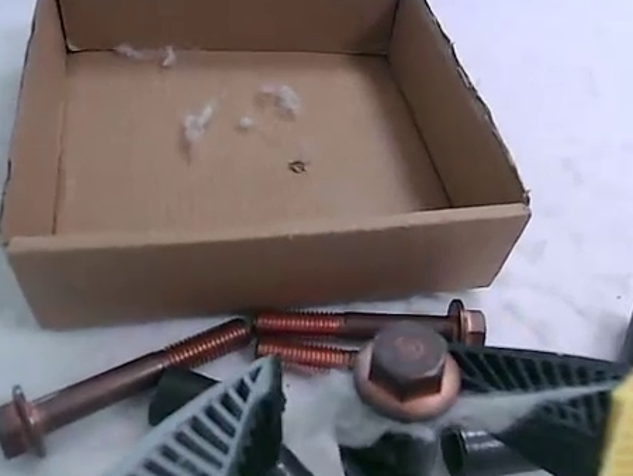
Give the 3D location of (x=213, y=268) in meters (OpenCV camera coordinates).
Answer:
(-0.032, 0.009, 0.194)

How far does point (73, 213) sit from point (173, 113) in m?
0.062

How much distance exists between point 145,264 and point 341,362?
0.067m

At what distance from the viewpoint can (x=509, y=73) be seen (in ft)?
0.961

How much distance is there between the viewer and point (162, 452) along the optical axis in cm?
9.2

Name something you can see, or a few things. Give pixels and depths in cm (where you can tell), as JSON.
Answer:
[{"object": "copper bolt", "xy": [408, 369]}, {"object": "cardboard box", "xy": [265, 269], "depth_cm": 19.8}, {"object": "dark sleeve", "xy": [397, 451]}]

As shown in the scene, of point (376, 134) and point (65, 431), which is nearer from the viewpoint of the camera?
point (65, 431)

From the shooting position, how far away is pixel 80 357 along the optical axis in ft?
0.630

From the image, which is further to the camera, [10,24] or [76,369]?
[10,24]

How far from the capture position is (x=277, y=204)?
23.7 cm

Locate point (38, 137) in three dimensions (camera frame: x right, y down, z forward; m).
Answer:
(-0.095, -0.034, 0.218)

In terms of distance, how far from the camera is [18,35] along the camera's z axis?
27.4 cm

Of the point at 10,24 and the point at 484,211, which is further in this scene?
the point at 10,24

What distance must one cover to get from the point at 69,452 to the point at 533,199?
0.185 meters

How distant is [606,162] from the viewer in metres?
0.264

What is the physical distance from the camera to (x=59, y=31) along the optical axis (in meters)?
0.265

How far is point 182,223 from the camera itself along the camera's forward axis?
22.8 cm
